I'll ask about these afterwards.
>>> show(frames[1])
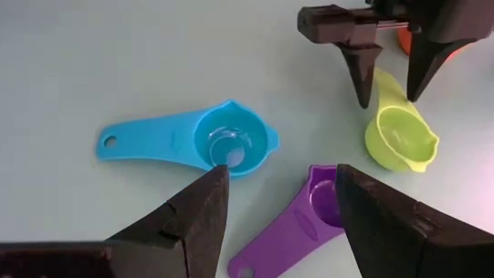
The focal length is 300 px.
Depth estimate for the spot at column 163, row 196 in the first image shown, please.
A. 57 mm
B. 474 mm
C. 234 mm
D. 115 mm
C. 234 mm
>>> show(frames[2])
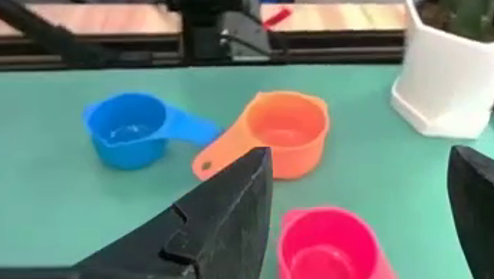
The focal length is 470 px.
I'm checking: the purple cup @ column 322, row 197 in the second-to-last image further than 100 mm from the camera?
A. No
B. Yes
B. Yes
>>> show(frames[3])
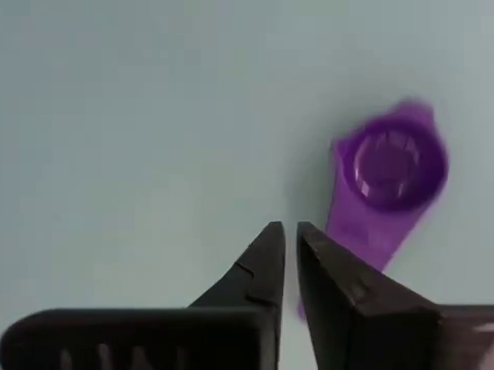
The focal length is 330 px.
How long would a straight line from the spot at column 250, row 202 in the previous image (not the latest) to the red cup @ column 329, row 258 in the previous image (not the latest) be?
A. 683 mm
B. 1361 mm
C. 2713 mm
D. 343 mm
D. 343 mm
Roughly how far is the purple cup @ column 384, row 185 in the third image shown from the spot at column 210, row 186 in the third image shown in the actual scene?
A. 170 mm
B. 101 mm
B. 101 mm
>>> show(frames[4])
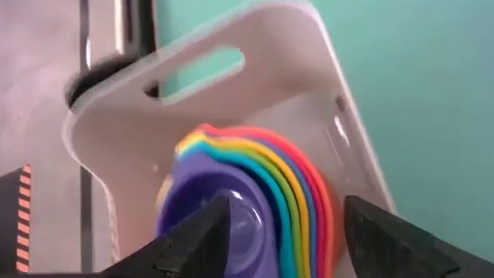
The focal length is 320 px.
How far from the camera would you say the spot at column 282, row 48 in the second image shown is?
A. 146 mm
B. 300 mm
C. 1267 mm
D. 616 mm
D. 616 mm
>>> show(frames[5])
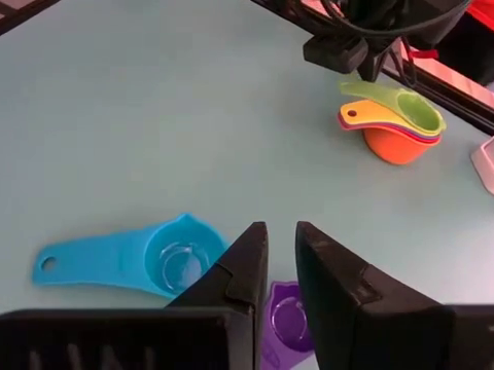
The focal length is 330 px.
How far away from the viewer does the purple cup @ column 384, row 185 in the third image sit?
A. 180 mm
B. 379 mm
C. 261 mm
A. 180 mm
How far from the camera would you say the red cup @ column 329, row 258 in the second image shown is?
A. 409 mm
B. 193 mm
A. 409 mm
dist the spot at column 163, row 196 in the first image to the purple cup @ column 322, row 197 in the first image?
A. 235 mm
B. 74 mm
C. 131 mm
C. 131 mm
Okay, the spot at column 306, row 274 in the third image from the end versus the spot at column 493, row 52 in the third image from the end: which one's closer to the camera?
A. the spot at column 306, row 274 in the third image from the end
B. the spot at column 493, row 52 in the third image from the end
A. the spot at column 306, row 274 in the third image from the end
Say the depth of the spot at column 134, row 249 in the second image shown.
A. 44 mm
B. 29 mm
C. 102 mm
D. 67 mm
D. 67 mm
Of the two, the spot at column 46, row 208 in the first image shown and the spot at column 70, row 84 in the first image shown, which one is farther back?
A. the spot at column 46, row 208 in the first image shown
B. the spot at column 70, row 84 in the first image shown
B. the spot at column 70, row 84 in the first image shown
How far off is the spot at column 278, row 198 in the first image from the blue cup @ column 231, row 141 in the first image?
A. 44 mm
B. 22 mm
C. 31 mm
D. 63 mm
D. 63 mm
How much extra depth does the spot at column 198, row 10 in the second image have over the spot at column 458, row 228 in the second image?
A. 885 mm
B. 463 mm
B. 463 mm
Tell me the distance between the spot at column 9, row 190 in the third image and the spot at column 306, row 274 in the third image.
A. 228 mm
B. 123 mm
A. 228 mm
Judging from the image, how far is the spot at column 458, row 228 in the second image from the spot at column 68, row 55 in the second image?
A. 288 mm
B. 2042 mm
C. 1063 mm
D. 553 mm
D. 553 mm
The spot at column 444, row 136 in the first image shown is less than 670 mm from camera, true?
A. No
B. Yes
B. Yes
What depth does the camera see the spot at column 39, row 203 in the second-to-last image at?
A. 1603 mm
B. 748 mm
A. 1603 mm
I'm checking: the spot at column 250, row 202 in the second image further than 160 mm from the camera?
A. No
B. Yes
A. No
